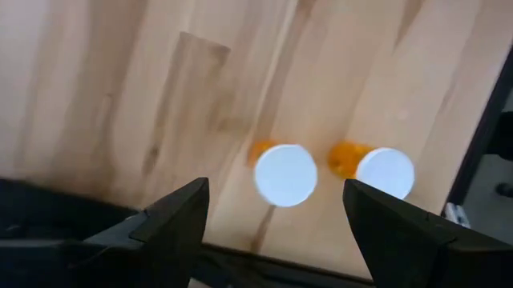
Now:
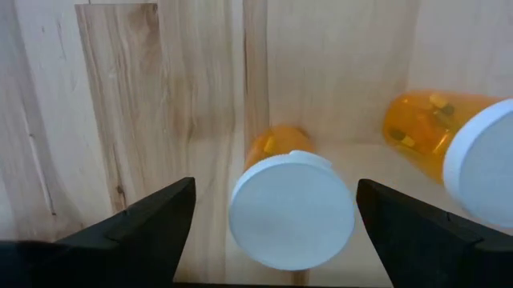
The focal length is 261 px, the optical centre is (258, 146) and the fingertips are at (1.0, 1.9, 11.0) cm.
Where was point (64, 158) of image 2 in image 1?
[125, 117]
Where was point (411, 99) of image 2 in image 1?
[346, 146]
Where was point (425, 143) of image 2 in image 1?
[349, 170]
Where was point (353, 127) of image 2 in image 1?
[313, 153]
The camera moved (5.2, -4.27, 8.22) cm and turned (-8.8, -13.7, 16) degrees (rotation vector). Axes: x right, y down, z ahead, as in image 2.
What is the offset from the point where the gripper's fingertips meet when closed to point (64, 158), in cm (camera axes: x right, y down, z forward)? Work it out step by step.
Same point in image 1: (125, 117)
Lens distortion: small
With the camera's turn undone = (125, 117) rotated by (8.8, 13.7, -16) degrees = (186, 108)
Disparity in x = 186 − 64 = 122 px
Pixels from centre = 186 − 258 = -72 px
Depth = (focal length × move right − pixels from centre × move ahead) ÷ disparity = (261 × 5.2 − (-72) × 8.22) ÷ 122 = (1357.2 − (-591.84)) ÷ 122 = 1949.04 ÷ 122 = 16.0 cm
Right of the camera ≈ -12.1 cm
Down from the camera ≈ 0.8 cm
From the fingertips = (right, down, depth) − fingertips = (-12.1, 0.8, 16.0) − (1.0, 1.9, 11.0) = (-13.1, -1.1, 5.0) cm
Between the fingers? no
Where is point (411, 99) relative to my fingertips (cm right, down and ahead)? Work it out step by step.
Same point in image 1: (346, 146)
Lens distortion: small
With the camera's turn undone = (346, 146) rotated by (8.8, 13.7, -16) degrees = (415, 66)
Disparity in y = 66 − 99 = -33 px
Pixels from centre = 66 − 146 = -80 px
Depth = (focal length × move down − pixels from centre × move ahead) ÷ disparity = (261 × (-4.27) − (-80) × 8.22) ÷ (-33) = (-1114.47 − (-657.6)) ÷ (-33) = -456.87 ÷ (-33) = 13.8 cm
Right of the camera ≈ 8.3 cm
Down from the camera ≈ -2.5 cm
From the fingertips = (right, down, depth) − fingertips = (8.3, -2.5, 13.8) − (1.0, 1.9, 11.0) = (7.3, -4.4, 2.8) cm
Between the fingers? no
